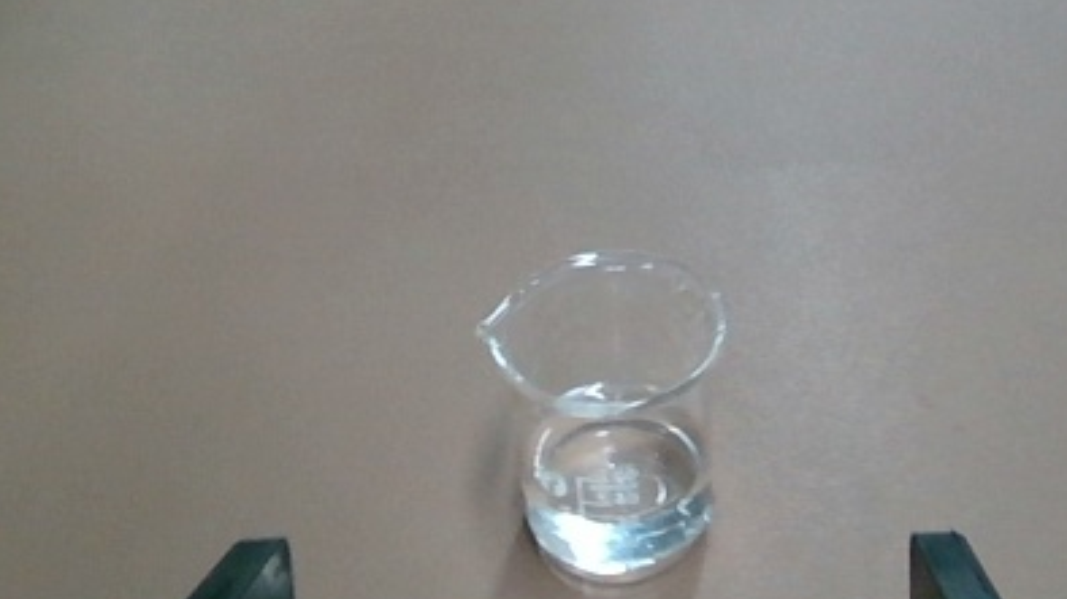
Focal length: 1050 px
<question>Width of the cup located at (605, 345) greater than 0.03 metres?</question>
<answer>yes</answer>
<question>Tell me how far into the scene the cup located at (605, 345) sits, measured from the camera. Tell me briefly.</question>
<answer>Depth: 0.305 metres.</answer>
